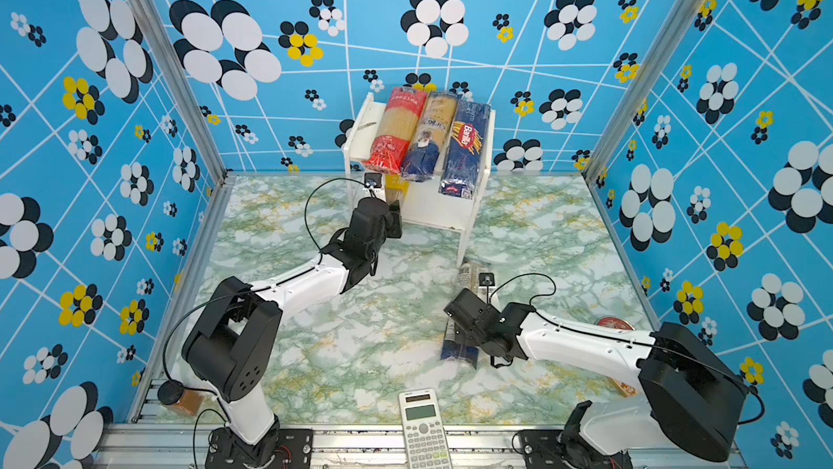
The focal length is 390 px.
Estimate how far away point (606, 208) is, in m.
1.19
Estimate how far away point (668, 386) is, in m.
0.43
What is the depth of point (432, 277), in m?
1.00
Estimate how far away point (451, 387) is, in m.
0.83
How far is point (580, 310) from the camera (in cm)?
93.4
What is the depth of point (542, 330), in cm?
57.4
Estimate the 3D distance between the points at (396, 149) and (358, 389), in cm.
51.4
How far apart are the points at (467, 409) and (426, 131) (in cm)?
58.1
